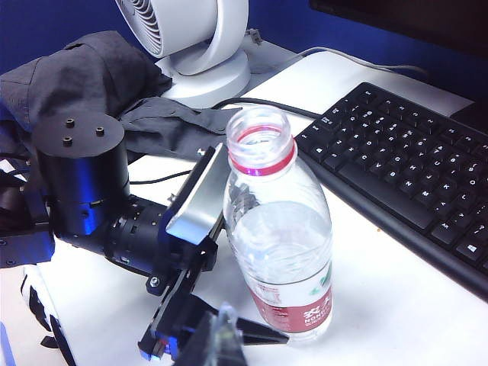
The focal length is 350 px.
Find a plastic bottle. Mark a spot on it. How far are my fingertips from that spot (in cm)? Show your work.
Where the fingertips would meet: pixel (216, 316), depth: about 9.6 cm
Plastic bottle: pixel (278, 225), depth: about 17.6 cm
Ahead = object depth - fingertip depth = 17.6 - 9.6 = 8.0 cm
Right of the fingertips: about 2.4 cm
Down from the fingertips: about -1.5 cm
Total distance = sqrt(ahead^2 + right^2 + down^2) = sqrt(8.0^2 + 2.4^2 + (-1.5)^2) = 8.5 cm
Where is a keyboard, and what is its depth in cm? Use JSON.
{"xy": [406, 164], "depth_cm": 37.2}
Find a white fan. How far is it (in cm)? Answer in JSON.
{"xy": [200, 32], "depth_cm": 53.9}
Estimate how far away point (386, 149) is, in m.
0.391
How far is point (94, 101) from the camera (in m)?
0.481
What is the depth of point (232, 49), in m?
0.580
